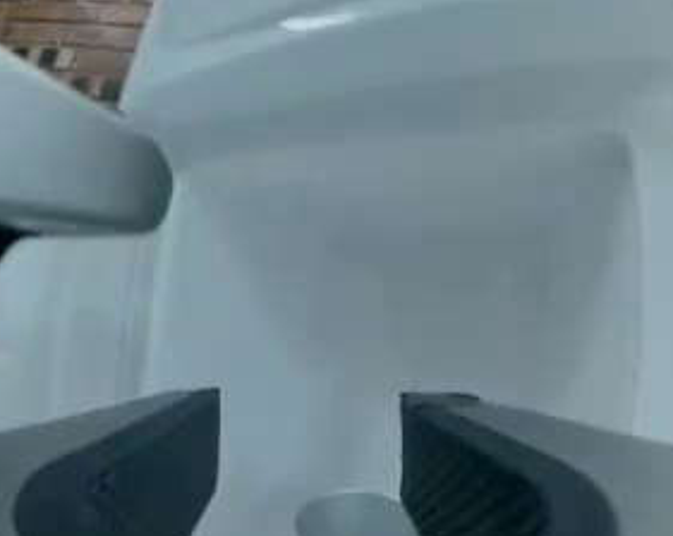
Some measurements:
Determine whether the spot at pixel (159, 113) is positioned at a distance of less than 270 millimeters from the camera.
=> yes
Determine whether the spot at pixel (255, 128) is positioned at a distance of less than 330 millimeters from the camera.
=> yes
Determine whether the spot at pixel (188, 257) is positioned at a distance of less than 500 millimeters from the camera.
=> yes
Determine whether the spot at pixel (101, 147) is positioned at a distance of less than 200 millimeters from the camera.
=> yes
